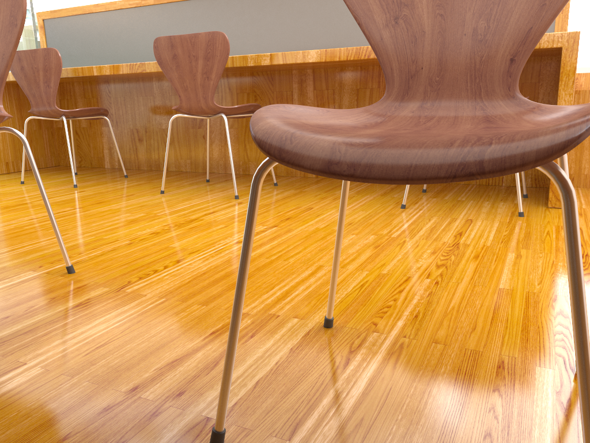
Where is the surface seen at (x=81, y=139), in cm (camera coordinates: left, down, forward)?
(144, -55, 344)

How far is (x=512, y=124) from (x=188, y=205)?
1.61 m

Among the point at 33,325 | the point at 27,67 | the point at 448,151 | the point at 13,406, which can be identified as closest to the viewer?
the point at 448,151

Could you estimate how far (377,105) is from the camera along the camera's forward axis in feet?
2.49

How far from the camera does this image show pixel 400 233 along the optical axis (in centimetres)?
157

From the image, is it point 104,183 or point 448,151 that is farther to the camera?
point 104,183

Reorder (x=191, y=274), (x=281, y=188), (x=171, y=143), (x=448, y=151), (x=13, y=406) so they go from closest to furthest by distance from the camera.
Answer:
(x=448, y=151), (x=13, y=406), (x=191, y=274), (x=281, y=188), (x=171, y=143)

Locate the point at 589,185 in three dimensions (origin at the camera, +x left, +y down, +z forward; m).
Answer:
(-1.28, -0.16, 2.22)

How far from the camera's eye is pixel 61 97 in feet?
11.3

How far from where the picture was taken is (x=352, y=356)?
0.83m

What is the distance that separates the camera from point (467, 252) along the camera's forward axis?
4.45 ft

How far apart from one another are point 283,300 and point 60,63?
2.04 metres

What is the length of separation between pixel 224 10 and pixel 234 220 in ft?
5.07

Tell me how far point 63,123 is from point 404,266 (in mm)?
2999

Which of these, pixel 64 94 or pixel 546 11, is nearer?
pixel 546 11

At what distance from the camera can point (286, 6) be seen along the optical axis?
2651 mm

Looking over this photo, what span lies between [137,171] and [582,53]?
25.2 ft

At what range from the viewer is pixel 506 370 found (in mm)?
773

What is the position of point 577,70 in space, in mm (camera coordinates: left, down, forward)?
(-2384, -1271, 4309)

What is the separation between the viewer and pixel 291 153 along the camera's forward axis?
20.3 inches

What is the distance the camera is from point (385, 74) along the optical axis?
29.7 inches

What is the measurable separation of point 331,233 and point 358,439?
0.99 metres

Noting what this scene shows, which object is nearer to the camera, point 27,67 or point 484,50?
point 484,50
